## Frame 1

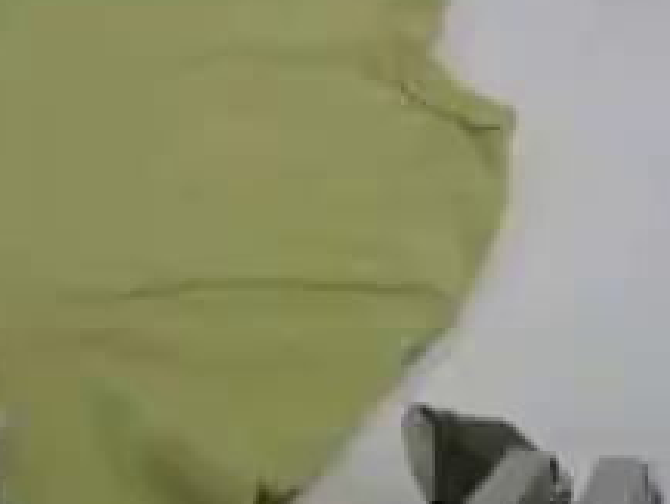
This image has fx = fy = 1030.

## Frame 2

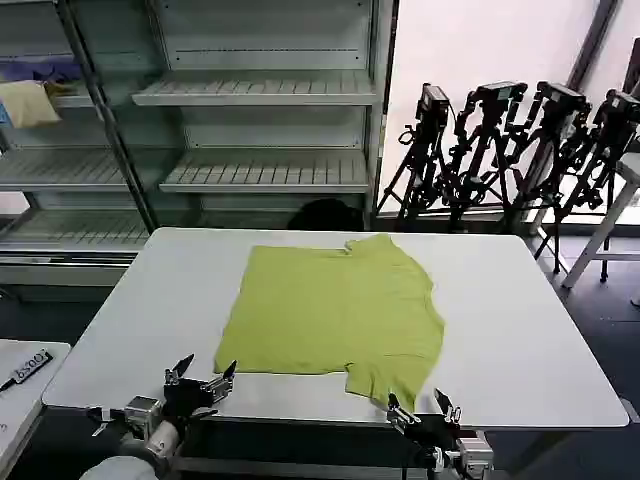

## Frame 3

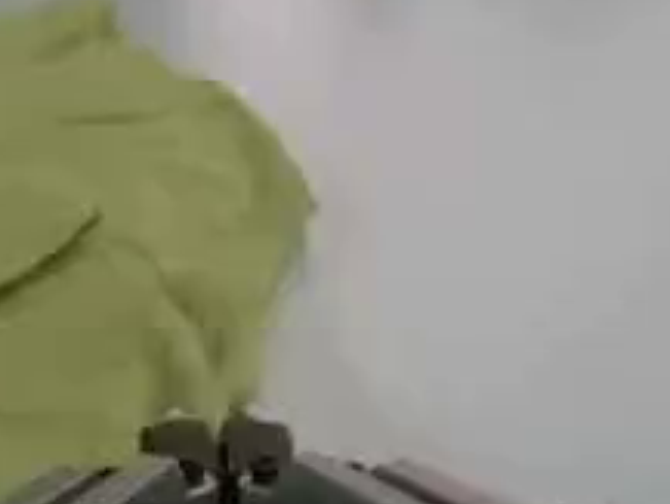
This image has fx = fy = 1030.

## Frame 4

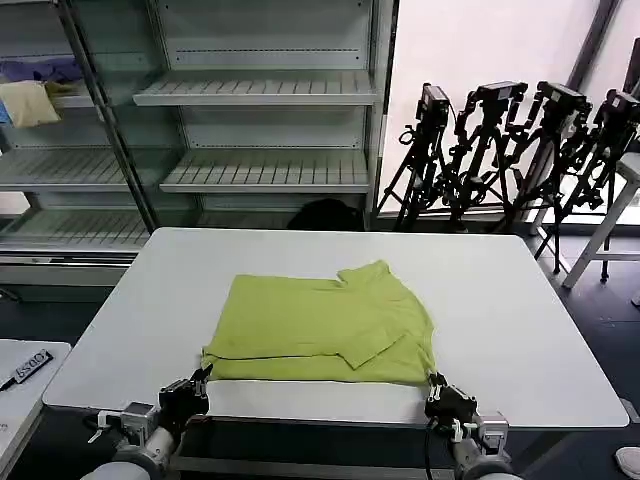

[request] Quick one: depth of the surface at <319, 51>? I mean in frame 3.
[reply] The range from the camera to the surface at <319, 51> is 48.3 cm.
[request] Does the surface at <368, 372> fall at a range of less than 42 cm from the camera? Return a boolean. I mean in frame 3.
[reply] True
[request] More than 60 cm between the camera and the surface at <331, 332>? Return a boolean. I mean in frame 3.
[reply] False
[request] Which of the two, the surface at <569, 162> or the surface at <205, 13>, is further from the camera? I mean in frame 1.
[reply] Between the surface at <205, 13> and the surface at <569, 162>, the one that lies farther from the camera is the surface at <205, 13>.
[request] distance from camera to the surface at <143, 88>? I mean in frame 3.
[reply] The camera sees the surface at <143, 88> at a depth of 43.3 cm.
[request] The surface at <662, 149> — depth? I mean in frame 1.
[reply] Seen from the camera, the surface at <662, 149> lies at a depth of 39.3 cm.
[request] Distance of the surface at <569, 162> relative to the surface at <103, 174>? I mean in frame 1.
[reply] The Euclidean distance from the surface at <103, 174> to the surface at <569, 162> measures 17.3 cm.
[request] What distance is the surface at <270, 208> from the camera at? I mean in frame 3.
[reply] The picture puts the surface at <270, 208> at a depth of 35.4 cm.
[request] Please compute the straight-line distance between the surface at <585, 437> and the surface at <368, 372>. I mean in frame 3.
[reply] The actual distance between the surface at <585, 437> and the surface at <368, 372> is close to 5.7 cm.
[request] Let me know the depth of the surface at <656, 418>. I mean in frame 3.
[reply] From the lens, the surface at <656, 418> is about 27.6 cm away.
